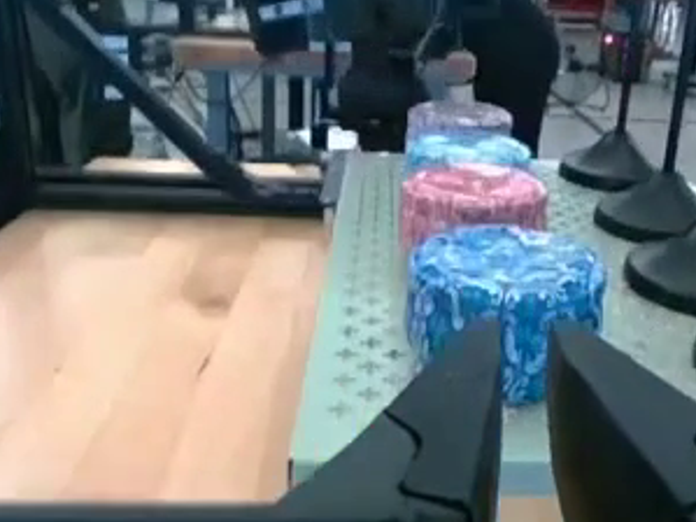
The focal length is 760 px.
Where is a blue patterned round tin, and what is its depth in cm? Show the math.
Position in the image: (506, 273)
Endpoints: (408, 315), (601, 315)
Apparent size = 601 - 408 = 193 px
Physical size ≈ 5.7 cm
Depth = focal length * physical size / apparent size = 760 * 5.7 / 193 = 22.4 cm
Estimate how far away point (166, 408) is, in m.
0.439
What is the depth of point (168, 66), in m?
1.974
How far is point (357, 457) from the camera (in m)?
0.066
